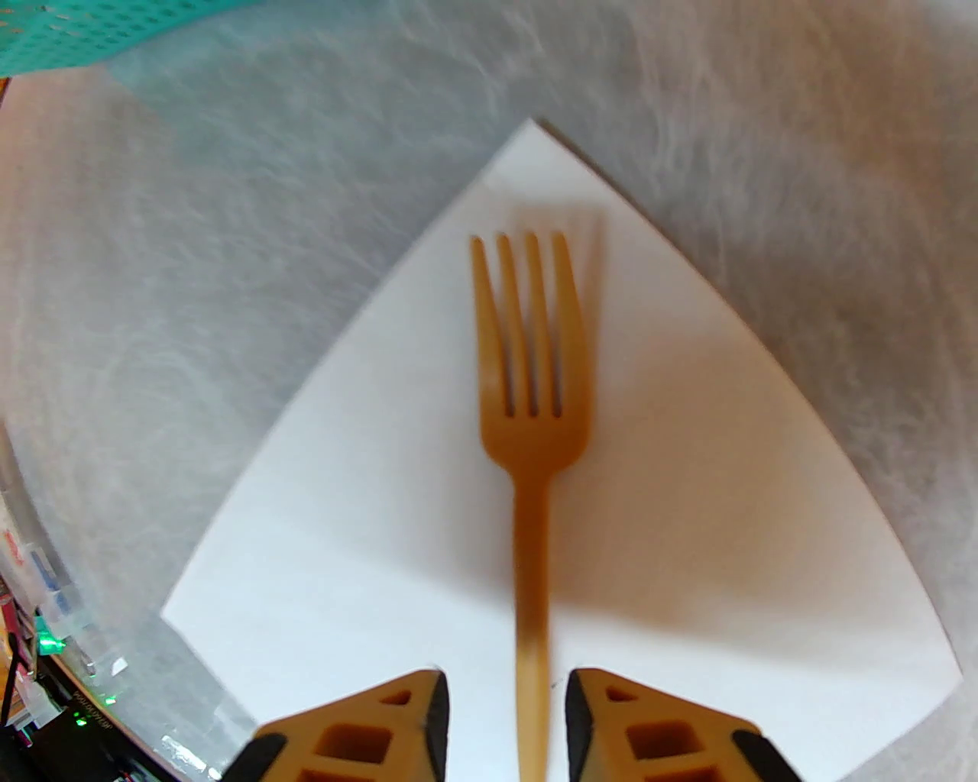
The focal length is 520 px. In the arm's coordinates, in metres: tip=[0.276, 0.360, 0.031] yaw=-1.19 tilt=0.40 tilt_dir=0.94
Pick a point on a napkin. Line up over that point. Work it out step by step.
Napkin: pixel (731, 568)
Going straight down, the gripper lands at: (527, 614)
Offset right in the picture ≈ 0.047 m
Offset up in the picture ≈ 0.012 m
Picture right, in the arm's axes = (cos(yaw), sin(yaw)) = (cos(-1.19), sin(-1.19)) = (0.372, -0.928)
Picture up, in the arm's axes = (-sin(yaw), cos(yaw)) = (0.928, 0.372)
Move = offset right × picture right + offset up × picture up = 0.047 × (0.372, -0.928) + 0.012 × (0.928, 0.372) = (0.029, -0.039) m
Goal = tip + move = (0.276, 0.360) + (0.029, -0.039) = (0.305, 0.321) m
Distance to move = √(0.029² + (-0.039)²) = 0.049 m
Lined up already (within 0.02 m)? 0.049 ≥ 0.02, so no
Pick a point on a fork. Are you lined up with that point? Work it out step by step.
Fork: pixel (535, 379)
Going straight down, the gripper lands at: (527, 614)
Offset right in the picture ≈ 0.001 m
Offset up in the picture ≈ 0.054 m
Picture right, in the arm's axes = (cos(yaw), sin(yaw)) = (cos(-1.19), sin(-1.19)) = (0.372, -0.928)
Picture up, in the arm's axes = (-sin(yaw), cos(yaw)) = (0.928, 0.372)
Move = offset right × picture right + offset up × picture up = 0.001 × (0.372, -0.928) + 0.054 × (0.928, 0.372) = (0.050, 0.019) m
Goal = tip + move = (0.276, 0.360) + (0.050, 0.019) = (0.326, 0.379) m
Distance to move = √(0.050² + 0.019²) = 0.053 m
Lined up (within 0.02 m)? 0.053 ≥ 0.02, so no
